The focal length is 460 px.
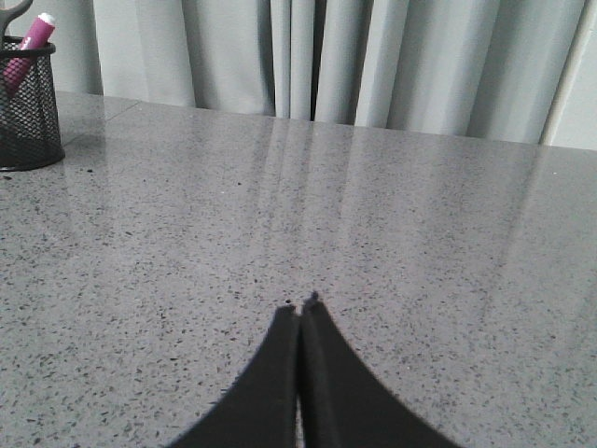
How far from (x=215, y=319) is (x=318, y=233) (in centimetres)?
12.0

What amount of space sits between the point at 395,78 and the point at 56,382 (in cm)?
57.8

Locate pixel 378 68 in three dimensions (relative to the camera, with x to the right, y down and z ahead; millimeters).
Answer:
(105, -201, 632)

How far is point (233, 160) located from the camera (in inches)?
18.40

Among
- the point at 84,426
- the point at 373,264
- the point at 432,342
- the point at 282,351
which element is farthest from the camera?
the point at 373,264

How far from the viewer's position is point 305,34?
622 mm

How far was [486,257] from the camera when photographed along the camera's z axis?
33.1 centimetres

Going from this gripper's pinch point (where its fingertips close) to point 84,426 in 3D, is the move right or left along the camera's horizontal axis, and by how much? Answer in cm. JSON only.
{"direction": "left", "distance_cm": 8.5}

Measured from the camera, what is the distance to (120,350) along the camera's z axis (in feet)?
0.707

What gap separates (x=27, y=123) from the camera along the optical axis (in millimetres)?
386

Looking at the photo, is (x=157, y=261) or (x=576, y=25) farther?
(x=576, y=25)

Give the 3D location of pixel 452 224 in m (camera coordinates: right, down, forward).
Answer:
(0.124, 0.008, 0.376)

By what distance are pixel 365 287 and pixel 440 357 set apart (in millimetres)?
64

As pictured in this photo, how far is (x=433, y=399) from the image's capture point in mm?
207

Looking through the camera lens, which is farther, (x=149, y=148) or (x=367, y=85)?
(x=367, y=85)

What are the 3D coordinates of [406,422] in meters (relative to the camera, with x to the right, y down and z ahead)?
(0.015, 0.030, 0.065)

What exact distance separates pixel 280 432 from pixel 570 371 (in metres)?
0.223

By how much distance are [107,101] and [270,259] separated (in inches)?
17.54

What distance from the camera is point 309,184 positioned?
42.8 cm

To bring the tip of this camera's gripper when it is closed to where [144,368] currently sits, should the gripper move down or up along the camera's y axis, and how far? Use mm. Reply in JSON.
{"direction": "down", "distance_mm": 38}

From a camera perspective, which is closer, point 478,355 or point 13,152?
point 478,355

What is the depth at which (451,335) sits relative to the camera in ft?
0.813

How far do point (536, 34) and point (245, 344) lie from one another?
58.5 cm

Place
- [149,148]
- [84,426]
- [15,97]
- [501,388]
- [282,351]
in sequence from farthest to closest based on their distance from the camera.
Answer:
[149,148] > [15,97] > [501,388] > [84,426] > [282,351]

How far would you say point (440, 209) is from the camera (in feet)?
1.318

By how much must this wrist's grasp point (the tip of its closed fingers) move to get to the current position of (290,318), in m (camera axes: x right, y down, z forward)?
(-0.003, -0.008, -0.014)

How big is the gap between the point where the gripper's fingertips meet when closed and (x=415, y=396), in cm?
11.5
